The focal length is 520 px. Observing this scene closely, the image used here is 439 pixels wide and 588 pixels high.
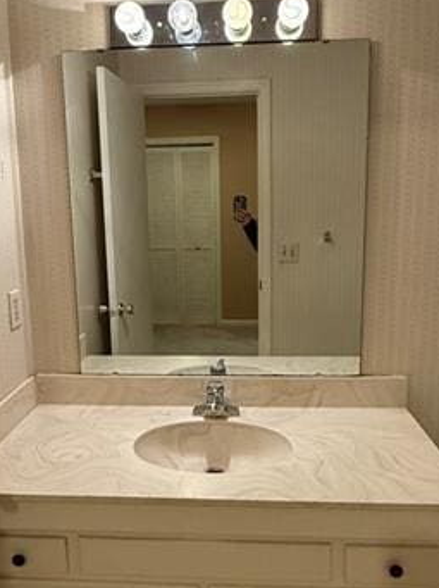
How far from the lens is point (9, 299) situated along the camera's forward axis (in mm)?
1471

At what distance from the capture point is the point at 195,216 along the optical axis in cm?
159

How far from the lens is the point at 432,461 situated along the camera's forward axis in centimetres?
132

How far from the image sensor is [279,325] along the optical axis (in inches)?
64.8

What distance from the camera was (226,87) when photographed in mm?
1512

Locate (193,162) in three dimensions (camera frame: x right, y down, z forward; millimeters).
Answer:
(-80, -392, 1551)

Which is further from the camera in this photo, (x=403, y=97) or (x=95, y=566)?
(x=403, y=97)

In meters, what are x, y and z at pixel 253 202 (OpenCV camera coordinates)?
(0.10, -0.28, 1.57)

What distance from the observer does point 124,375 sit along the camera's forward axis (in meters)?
1.66

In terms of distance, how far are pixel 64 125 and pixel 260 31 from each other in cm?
63

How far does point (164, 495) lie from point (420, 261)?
3.20 feet

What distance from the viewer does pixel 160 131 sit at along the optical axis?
1553 mm

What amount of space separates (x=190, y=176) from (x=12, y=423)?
88 cm

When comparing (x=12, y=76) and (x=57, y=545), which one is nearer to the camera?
(x=57, y=545)

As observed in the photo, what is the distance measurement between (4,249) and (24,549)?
2.55 feet

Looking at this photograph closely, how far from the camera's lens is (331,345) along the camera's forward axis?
1.62 meters

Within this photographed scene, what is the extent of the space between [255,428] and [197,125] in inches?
35.7

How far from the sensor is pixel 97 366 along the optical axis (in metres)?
1.66

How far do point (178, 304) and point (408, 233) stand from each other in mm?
724

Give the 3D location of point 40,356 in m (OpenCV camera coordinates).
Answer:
(-0.57, 0.20, 1.65)

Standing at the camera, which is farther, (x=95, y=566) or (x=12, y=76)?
(x=12, y=76)
